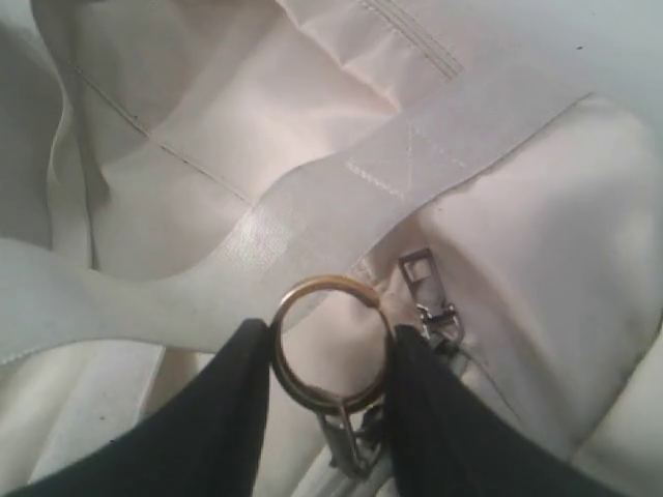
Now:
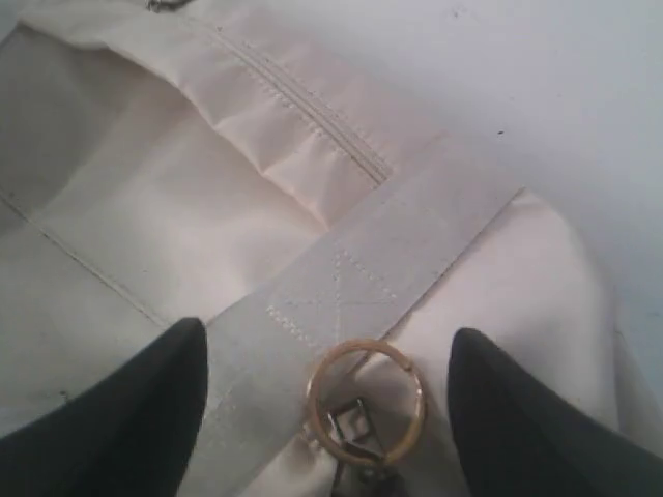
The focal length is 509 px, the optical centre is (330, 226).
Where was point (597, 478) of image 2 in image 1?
on the gripper
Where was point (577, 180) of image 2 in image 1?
[651, 90]
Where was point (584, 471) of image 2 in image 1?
on the gripper
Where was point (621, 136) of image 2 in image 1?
out of view
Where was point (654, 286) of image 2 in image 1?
out of view
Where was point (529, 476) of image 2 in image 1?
on the gripper
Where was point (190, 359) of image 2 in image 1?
on the gripper
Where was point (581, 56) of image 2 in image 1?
out of view
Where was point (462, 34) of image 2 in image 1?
out of view
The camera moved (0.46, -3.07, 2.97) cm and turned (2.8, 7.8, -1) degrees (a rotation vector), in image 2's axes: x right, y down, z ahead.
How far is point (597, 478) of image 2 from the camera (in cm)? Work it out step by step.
Same point in image 1: it moves with the camera, so can't triangulate
Depth by eye ≈ 6.5 cm
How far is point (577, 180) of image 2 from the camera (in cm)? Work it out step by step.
Same point in image 1: (651, 90)
Lens distortion: small
Corrected for the turn = (651, 90) rotated by (-2.8, -7.8, 1) degrees = (560, 130)
Shift in y = 130 - 180 = -50 px
Pixels from centre = 130 - 226 = -96 px
Depth = (focal length * move down - pixels from centre * move ahead) / shift = (509 * (-3.07) - (-96) * 2.97) / (-50) = (-1562.63 - (-285.12)) / (-50) = -1277.51 / (-50) = 25.6 cm
